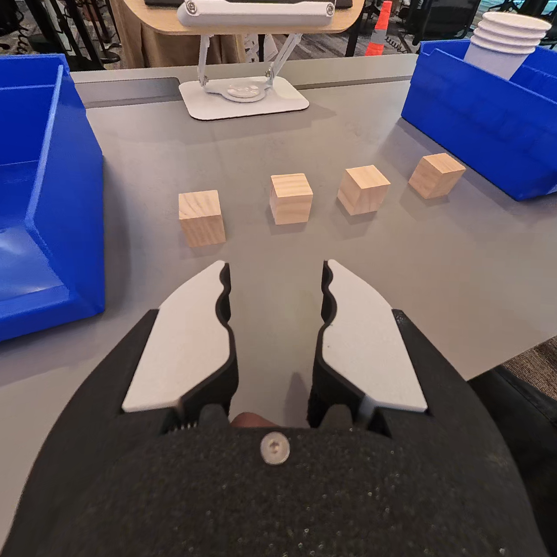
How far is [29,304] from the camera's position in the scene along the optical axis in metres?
0.156

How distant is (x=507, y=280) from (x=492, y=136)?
0.717 ft

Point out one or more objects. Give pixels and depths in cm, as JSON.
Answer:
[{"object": "white stand", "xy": [245, 96], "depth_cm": 45.3}, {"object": "grey table", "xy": [396, 272], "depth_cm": 25.2}, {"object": "empty blue bin", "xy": [53, 210], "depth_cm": 15.4}]

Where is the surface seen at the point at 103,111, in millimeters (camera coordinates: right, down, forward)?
(-297, -285, 414)

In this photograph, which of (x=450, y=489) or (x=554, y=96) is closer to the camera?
(x=450, y=489)

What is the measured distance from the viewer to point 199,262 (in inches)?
9.69

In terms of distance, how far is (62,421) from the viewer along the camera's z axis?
5.7 cm

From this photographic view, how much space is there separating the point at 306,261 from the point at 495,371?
1.197 feet

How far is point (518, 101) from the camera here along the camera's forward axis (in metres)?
0.294

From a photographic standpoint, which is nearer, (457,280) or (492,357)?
(492,357)

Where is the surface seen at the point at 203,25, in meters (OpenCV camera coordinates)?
(-0.094, -0.319, 0.308)

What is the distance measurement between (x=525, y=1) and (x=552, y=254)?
393.8 cm

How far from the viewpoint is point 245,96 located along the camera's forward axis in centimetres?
45.3

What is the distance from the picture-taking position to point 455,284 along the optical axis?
0.247m

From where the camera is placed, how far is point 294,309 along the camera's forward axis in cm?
22.2

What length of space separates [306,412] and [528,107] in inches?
16.66

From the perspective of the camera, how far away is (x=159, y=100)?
448 mm

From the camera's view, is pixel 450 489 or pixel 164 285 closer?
pixel 450 489
